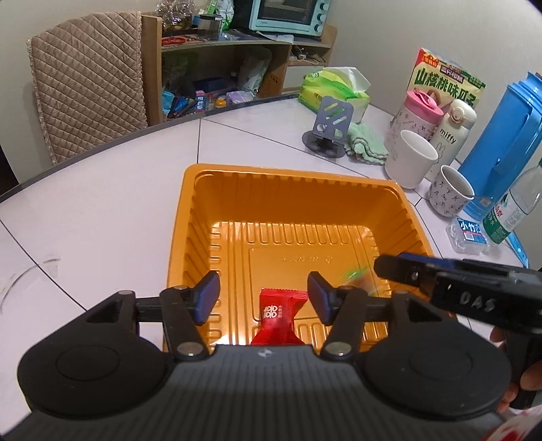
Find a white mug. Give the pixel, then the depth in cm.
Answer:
(408,157), 37.5 cm

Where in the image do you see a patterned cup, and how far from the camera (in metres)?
(450, 189), 0.350 metres

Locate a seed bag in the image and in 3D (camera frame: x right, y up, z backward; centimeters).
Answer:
(446,79), at (43.2, 32.0, -41.8)

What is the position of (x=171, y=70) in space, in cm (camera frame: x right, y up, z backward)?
(-45.0, 69.5, -101.8)

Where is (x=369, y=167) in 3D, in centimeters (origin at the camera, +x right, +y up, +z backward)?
(19.8, 9.0, -44.7)

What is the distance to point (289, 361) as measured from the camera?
56mm

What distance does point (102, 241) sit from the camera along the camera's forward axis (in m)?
0.258

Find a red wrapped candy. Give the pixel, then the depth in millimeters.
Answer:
(276, 317), 215 millimeters

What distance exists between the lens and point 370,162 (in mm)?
458

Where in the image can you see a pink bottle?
[418, 117]

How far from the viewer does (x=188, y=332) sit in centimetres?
6.8

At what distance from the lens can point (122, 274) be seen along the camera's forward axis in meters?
0.239

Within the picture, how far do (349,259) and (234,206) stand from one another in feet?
0.512

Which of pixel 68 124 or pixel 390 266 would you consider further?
pixel 68 124

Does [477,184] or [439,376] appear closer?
[439,376]

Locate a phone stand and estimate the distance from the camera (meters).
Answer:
(328, 127), 0.409 meters

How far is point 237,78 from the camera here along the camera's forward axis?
118.0 centimetres

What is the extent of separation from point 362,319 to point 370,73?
4.244ft

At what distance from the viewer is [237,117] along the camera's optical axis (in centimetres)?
48.0

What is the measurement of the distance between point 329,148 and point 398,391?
0.456m

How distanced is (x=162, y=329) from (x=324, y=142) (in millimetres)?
415

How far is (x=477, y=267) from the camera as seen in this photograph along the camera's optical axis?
5.94 inches

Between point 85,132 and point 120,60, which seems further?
point 85,132
